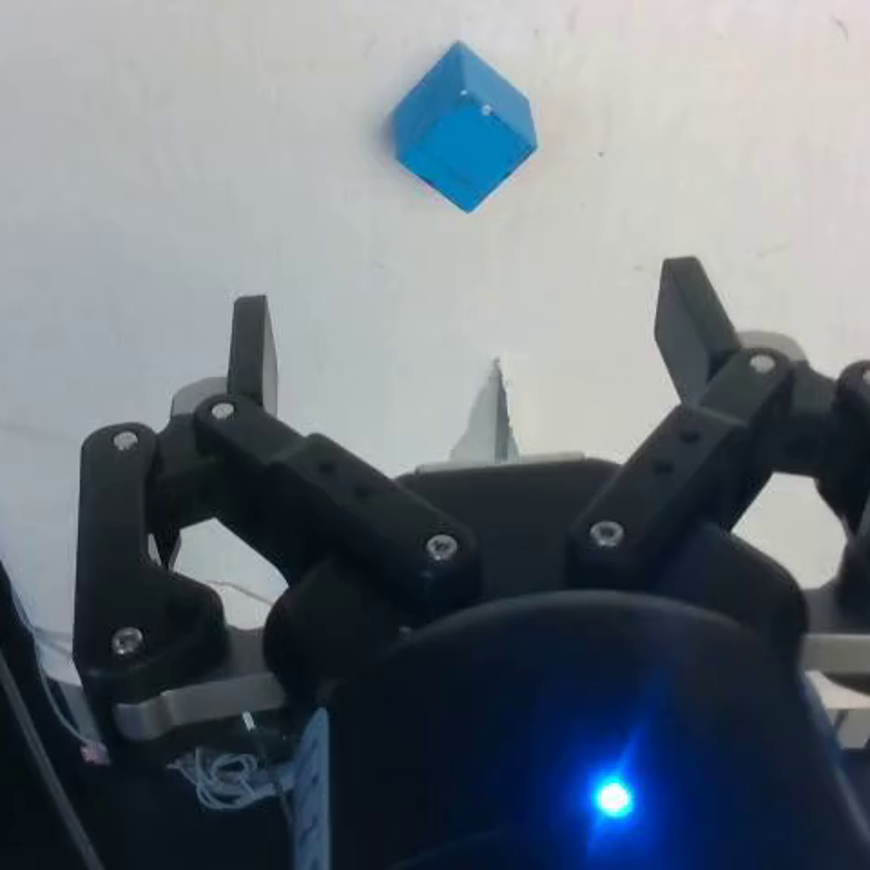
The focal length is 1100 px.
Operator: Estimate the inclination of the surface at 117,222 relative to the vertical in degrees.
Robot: 90°.
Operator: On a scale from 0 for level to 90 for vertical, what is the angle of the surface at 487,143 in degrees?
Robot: 1°.
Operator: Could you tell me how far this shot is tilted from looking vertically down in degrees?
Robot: 45°.
